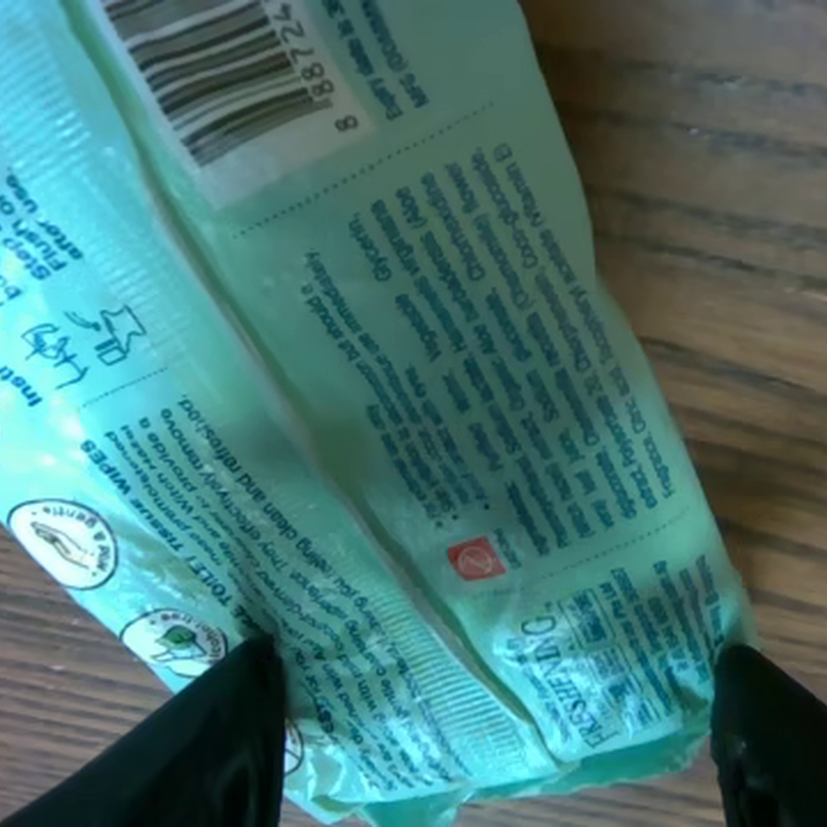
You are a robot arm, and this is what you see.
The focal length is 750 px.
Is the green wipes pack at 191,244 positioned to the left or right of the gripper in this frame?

Left

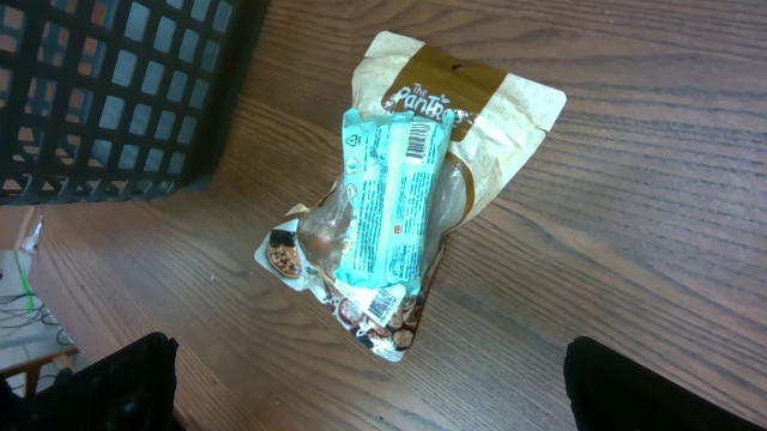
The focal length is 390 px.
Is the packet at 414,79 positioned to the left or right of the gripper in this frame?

Right

